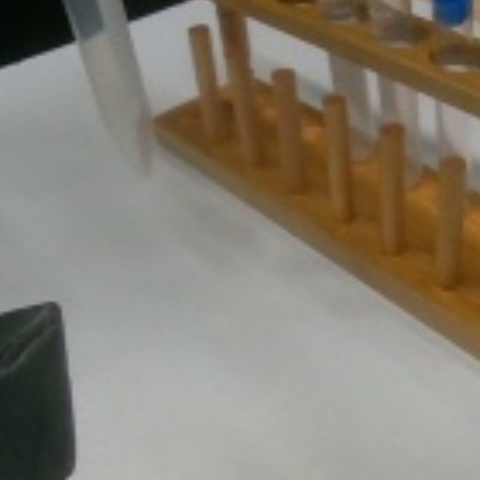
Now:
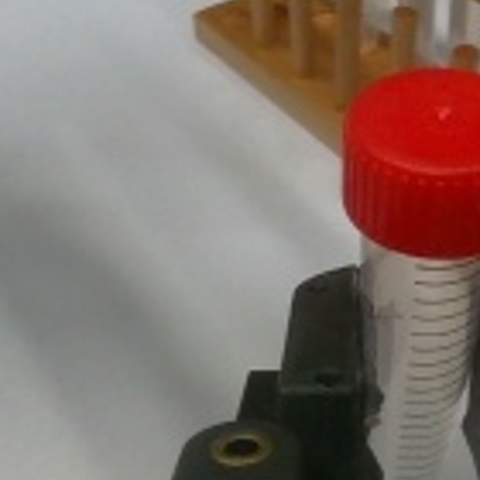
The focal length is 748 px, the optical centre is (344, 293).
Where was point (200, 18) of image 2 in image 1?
[158, 123]
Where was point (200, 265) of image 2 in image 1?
[169, 354]
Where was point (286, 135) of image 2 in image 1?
[244, 222]
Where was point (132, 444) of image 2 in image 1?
out of view
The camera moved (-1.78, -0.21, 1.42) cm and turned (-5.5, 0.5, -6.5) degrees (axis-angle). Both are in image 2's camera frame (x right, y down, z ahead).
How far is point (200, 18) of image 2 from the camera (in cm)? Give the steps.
Match in image 1: (158, 123)
Lens distortion: small
With the camera's turn undone = (158, 123) rotated by (5.5, -0.5, 6.5) degrees = (171, 24)
Shift in x = 171 - 200 = -29 px
Pixels from centre = 171 - 344 = -173 px
Depth = (focal length * move right - pixels from centre * move ahead) / shift = (748 * (-1.78) - (-173) * 1.42) / (-29) = (-1331.44 - (-245.66)) / (-29) = -1085.78 / (-29) = 37.4 cm
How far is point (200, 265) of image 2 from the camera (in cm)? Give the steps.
Match in image 1: (169, 354)
Lens distortion: small
With the camera's turn undone = (169, 354) rotated by (5.5, -0.5, 6.5) degrees = (161, 262)
Shift in x = 161 - 200 = -39 px
Pixels from centre = 161 - 344 = -183 px
Depth = (focal length * move right - pixels from centre * move ahead) / shift = (748 * (-1.78) - (-183) * 1.42) / (-39) = (-1331.44 - (-259.86)) / (-39) = -1071.58 / (-39) = 27.5 cm
